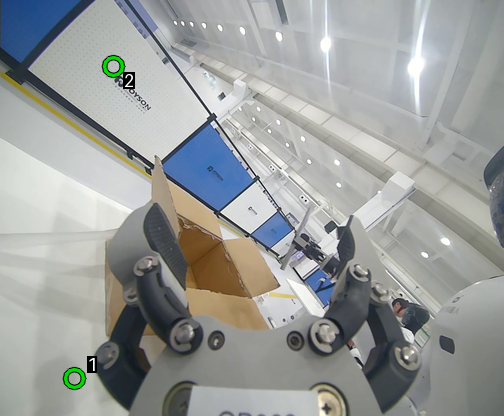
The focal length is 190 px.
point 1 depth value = 0.24 m
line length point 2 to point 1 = 2.42 m
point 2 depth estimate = 1.68 m
